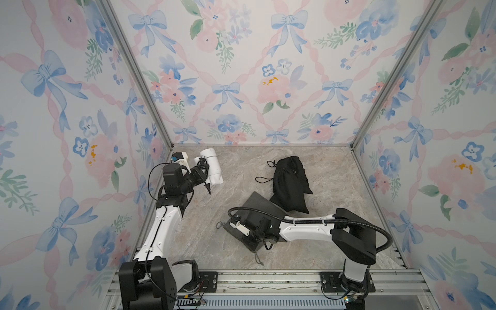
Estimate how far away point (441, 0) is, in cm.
67.9
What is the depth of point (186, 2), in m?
0.719
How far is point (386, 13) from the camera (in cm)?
74.0
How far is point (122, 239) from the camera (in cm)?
80.9
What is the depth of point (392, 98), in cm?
93.9
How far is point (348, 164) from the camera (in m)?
1.133
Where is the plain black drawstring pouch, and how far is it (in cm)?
(296, 165), 102.6 cm
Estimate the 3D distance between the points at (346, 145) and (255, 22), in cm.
89.9
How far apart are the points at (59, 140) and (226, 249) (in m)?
0.675
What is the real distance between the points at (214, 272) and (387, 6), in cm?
122.7
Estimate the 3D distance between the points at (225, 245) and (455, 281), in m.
0.828
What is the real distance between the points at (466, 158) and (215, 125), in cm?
106.3
